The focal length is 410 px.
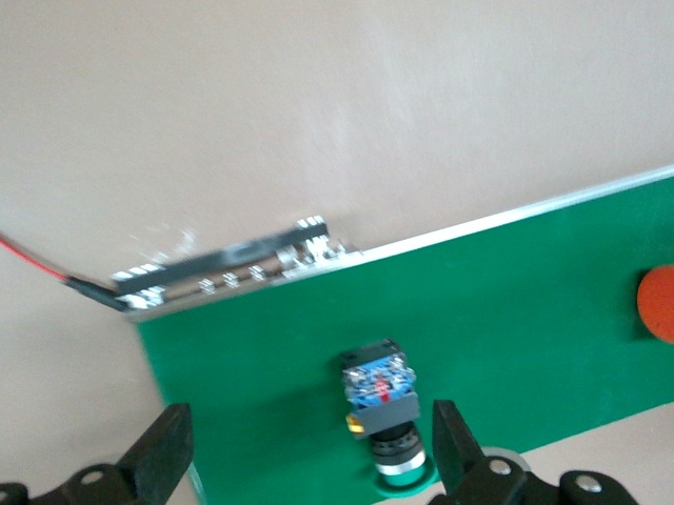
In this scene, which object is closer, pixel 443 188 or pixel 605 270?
pixel 605 270

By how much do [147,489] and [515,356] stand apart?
0.209 meters

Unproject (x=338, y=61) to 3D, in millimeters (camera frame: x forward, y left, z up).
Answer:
(279, 1, 134)

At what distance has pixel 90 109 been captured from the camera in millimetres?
263

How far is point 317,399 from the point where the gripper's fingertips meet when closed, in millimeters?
75

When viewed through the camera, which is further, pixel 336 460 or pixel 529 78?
pixel 529 78

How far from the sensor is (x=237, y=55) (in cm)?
27.0

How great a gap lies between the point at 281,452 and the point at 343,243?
0.142 metres

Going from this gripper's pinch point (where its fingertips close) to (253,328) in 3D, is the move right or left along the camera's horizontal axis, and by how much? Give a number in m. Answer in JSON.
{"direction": "left", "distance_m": 0.038}

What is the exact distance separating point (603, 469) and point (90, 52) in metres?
0.509

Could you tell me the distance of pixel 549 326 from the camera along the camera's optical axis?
24.8cm

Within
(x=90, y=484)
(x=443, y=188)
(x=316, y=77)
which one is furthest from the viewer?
(x=443, y=188)

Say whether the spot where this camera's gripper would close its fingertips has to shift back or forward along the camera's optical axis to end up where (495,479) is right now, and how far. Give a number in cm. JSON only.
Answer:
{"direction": "back", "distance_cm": 6.5}

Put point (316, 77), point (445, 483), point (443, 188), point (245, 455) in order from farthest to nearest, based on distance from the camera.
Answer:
point (443, 188), point (316, 77), point (245, 455), point (445, 483)

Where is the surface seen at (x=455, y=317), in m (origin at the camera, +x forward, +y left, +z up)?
(0.241, -0.068, -0.035)

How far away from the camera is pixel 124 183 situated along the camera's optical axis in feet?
0.892

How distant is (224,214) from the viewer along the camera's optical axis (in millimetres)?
283

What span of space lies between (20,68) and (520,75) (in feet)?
1.103

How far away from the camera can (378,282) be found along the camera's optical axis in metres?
0.233

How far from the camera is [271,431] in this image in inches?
9.28

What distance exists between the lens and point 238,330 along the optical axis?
22.7cm

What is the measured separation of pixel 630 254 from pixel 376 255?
0.160m

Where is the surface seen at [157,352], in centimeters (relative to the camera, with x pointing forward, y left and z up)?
(22.5, 10.1, -5.3)

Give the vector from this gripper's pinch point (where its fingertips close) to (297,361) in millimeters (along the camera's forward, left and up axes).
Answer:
(68, 14, 3)

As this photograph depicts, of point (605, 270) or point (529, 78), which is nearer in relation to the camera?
point (605, 270)

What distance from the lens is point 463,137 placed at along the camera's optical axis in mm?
297

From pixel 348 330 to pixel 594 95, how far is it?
10.24 inches
